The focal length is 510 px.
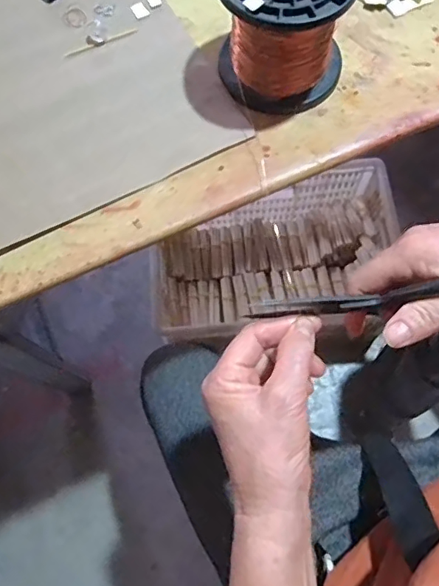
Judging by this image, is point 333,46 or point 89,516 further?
point 89,516

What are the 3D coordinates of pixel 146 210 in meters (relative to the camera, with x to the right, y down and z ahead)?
(-0.052, -0.058, 0.364)

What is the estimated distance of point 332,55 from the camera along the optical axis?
0.390 m

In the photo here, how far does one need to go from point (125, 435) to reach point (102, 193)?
788 millimetres

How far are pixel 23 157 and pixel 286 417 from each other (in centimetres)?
26.5

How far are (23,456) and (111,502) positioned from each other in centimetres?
19.1

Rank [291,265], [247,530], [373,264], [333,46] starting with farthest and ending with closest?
1. [291,265]
2. [333,46]
3. [373,264]
4. [247,530]

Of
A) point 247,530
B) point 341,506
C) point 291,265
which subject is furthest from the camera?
point 291,265

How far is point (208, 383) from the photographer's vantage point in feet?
1.084

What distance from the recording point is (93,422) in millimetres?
1055

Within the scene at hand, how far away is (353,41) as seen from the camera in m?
0.409

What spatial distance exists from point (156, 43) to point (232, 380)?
281mm

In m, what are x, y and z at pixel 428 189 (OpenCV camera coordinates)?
(0.504, -0.250, 1.210)

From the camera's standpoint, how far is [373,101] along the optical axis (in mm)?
389

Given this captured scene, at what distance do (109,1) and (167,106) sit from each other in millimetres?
123

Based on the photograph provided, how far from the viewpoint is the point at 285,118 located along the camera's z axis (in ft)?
1.266

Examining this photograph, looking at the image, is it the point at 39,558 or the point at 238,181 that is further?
the point at 39,558

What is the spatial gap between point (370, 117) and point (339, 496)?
33.5cm

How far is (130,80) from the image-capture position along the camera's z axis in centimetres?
40.4

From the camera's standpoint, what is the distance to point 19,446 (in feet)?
3.379

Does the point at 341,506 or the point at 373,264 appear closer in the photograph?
the point at 373,264

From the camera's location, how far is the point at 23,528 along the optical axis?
1008mm

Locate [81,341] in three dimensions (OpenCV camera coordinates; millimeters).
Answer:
(-283, 97, 1078)
